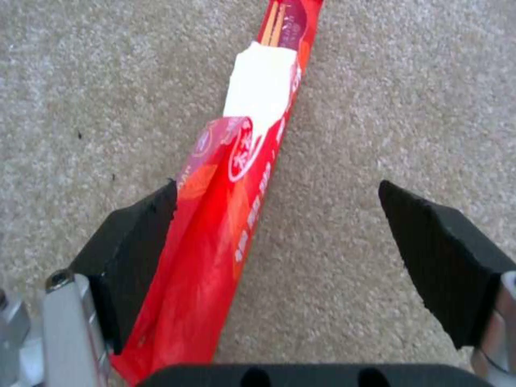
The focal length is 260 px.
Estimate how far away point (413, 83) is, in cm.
18.4
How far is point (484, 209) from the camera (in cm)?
16.2
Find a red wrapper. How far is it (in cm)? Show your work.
Location: (223, 181)
Edges: (180, 174), (262, 205)
Apparent size = √((262 − 180)² + (205 − 174)²) = 88 px
Actual size ≈ 4.5 cm
Depth = focal length × actual size ÷ apparent size = 260 × 4.5 ÷ 88 = 13.3 cm
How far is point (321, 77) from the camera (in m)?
0.19
